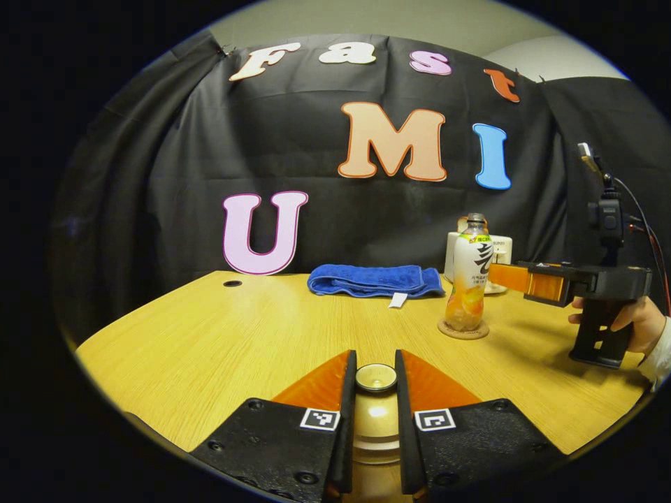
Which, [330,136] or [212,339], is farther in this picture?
[330,136]

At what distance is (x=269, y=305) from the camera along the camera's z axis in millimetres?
425

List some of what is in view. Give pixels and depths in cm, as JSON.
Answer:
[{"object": "wooden table", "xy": [210, 342], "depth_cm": 25.7}, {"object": "bottle", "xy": [470, 283], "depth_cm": 26.4}]

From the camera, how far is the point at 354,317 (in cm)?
37.3

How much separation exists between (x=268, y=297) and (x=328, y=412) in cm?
42.9

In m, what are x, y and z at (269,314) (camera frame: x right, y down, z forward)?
(-0.123, 0.127, 0.379)

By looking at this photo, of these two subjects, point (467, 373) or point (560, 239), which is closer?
point (467, 373)

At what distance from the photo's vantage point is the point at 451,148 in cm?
58.4

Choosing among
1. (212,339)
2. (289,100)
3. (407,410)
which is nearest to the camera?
(407,410)

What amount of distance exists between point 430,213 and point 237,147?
0.692 meters

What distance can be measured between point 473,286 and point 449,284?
31.1cm

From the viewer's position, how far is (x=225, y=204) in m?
0.665

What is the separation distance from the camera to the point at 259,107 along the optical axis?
0.610 m

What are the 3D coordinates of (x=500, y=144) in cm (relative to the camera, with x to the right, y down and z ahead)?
(55.2, -43.9, 53.7)

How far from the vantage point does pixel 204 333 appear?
0.279 meters

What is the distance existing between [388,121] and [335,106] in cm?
18.7

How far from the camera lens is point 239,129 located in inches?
24.74

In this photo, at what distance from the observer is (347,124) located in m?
0.603
